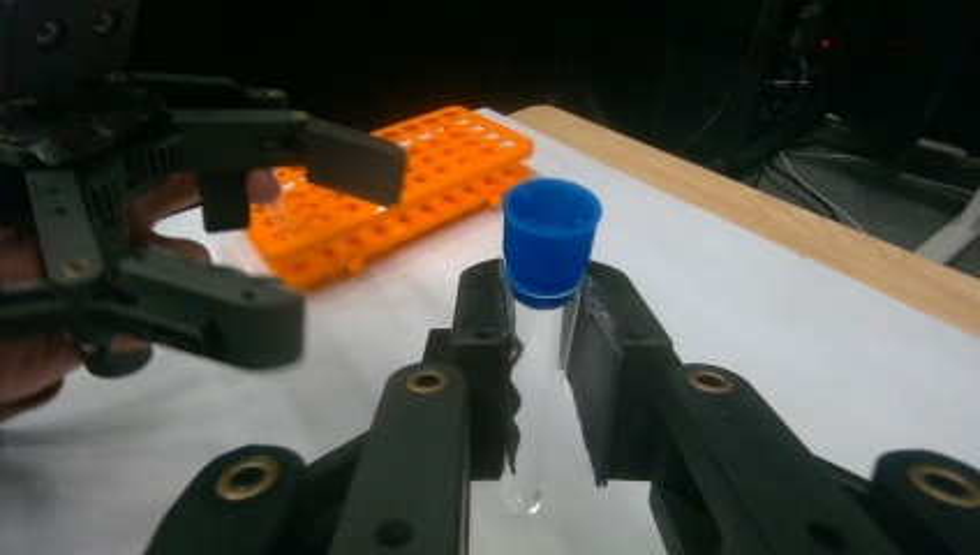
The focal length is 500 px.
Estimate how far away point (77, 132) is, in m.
0.14
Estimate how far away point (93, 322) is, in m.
0.12
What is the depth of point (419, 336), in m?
0.34
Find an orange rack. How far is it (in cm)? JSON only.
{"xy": [317, 234], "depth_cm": 34.9}
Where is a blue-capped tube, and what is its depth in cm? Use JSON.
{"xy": [553, 209], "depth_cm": 7.1}
